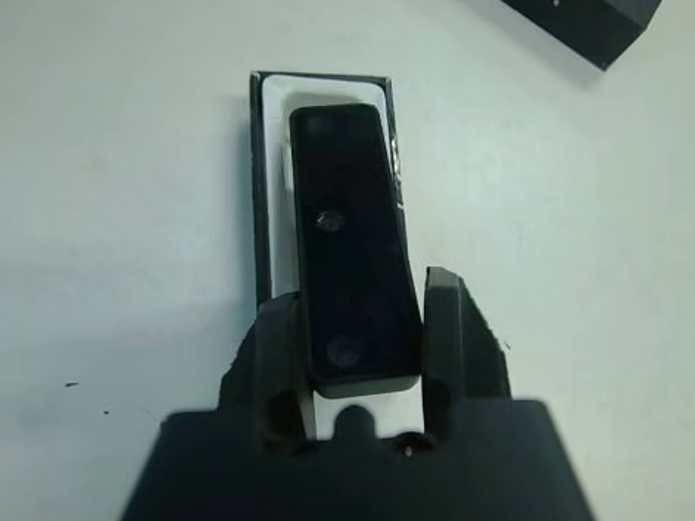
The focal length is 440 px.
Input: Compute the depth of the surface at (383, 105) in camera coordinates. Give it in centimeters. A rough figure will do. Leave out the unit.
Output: 16
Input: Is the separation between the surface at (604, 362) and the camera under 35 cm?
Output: yep
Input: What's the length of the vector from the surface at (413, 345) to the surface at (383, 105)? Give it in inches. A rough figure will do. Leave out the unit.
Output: 4
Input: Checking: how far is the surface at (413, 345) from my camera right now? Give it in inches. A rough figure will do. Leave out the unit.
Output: 4
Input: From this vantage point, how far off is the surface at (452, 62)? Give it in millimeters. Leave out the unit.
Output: 194
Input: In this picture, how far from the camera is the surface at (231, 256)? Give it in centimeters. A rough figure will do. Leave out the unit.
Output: 16
